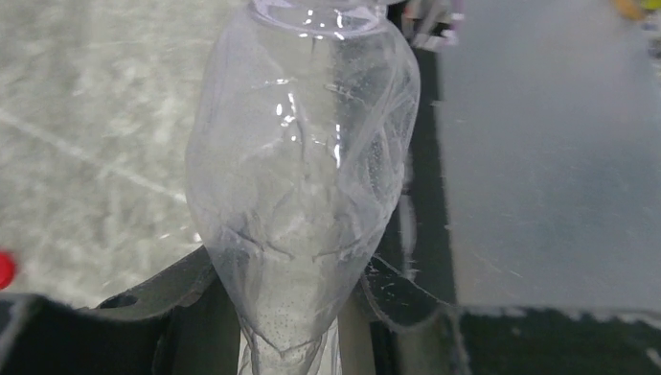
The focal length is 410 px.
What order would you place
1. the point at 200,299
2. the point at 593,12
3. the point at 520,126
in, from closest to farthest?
the point at 200,299
the point at 520,126
the point at 593,12

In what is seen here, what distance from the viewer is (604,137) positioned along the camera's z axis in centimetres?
56.2

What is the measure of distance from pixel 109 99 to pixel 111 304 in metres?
0.353

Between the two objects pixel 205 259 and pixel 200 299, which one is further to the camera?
pixel 205 259

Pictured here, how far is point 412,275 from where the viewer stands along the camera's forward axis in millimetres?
415

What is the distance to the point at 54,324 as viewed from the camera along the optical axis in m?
0.039

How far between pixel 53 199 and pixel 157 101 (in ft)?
0.408

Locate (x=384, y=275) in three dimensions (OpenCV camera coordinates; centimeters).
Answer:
(1.2, 2.0, 9.6)

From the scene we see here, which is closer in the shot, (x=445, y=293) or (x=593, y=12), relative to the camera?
(x=445, y=293)

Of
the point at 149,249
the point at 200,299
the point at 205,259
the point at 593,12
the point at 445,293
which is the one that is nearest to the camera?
the point at 200,299

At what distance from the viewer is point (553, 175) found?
1.685 feet

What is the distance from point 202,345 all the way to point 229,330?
0.026m

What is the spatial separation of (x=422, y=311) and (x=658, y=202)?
64.0 centimetres

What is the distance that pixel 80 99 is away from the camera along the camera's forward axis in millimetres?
362

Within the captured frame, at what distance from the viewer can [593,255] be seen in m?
0.500

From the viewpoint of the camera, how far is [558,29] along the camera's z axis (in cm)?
59.2

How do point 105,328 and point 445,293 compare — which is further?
point 445,293

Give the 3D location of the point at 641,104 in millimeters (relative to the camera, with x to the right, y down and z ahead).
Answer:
(446, -120, 606)

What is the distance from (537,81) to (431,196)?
9.61 inches

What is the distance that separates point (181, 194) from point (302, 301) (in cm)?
31.5

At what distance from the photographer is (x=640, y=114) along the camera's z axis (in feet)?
1.965

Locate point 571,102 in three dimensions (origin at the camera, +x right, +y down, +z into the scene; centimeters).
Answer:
(32.0, -11.4, 55.9)

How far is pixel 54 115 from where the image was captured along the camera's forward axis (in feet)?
1.150
